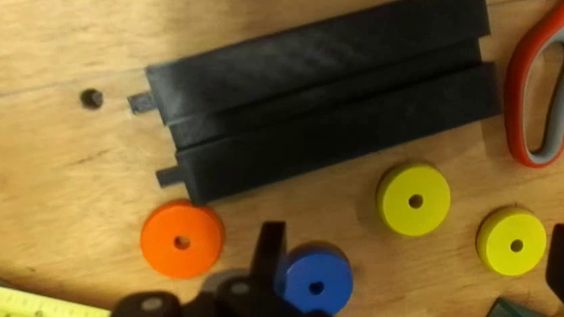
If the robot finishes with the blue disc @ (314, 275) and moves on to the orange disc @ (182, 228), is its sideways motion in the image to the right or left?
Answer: left
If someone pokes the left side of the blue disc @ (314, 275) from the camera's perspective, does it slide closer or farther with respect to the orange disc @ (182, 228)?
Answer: farther
